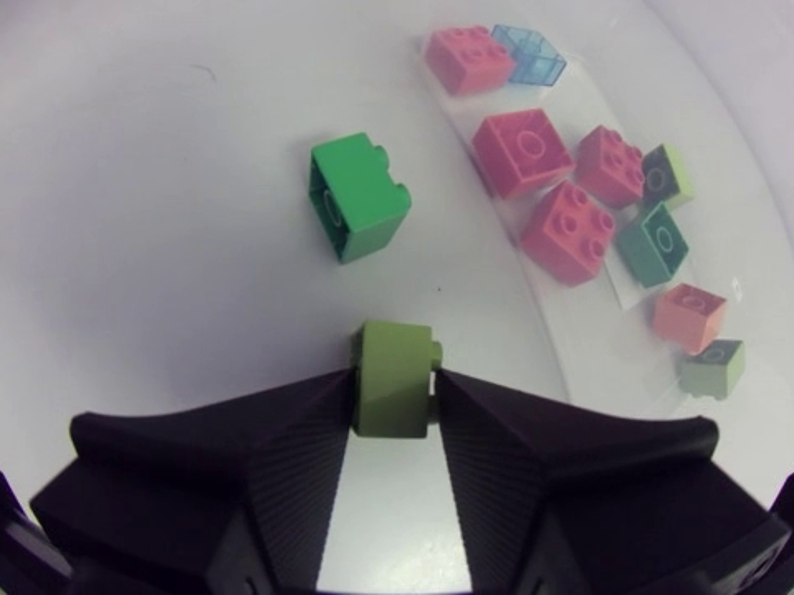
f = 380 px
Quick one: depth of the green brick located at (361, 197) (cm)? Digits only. 10.8
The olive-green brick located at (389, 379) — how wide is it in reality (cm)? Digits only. 1.9
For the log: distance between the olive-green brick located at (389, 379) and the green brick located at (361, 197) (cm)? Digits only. 5.2
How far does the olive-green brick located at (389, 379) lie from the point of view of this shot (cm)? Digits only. 9.5
